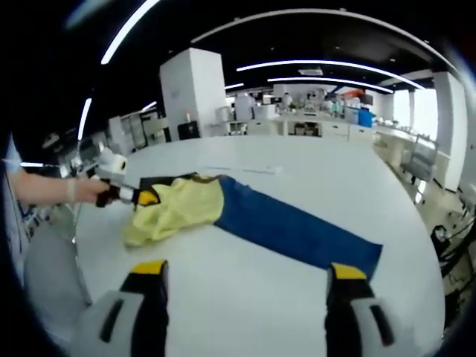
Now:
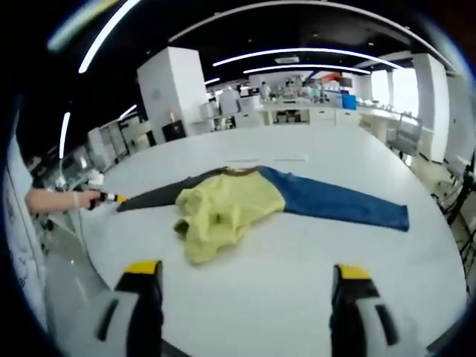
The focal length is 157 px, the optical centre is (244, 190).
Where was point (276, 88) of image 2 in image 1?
[298, 100]
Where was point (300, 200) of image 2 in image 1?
[238, 216]
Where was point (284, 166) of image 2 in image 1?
[250, 179]
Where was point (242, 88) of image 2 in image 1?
[266, 96]
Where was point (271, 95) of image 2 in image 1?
[291, 106]
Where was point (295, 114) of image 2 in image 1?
[314, 128]
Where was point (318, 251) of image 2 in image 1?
[217, 273]
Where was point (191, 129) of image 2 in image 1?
[206, 131]
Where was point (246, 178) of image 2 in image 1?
[206, 186]
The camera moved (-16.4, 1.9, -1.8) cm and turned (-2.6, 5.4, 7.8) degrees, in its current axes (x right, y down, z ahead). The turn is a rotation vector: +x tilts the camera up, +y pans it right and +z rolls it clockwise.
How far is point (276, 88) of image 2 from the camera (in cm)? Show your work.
In image 1: (298, 100)
Lens distortion: too large to triangulate
Depth by eye ≈ 512.3 cm
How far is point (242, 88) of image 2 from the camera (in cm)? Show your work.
In image 1: (266, 96)
Lens distortion: too large to triangulate
Depth by eye ≈ 519.5 cm
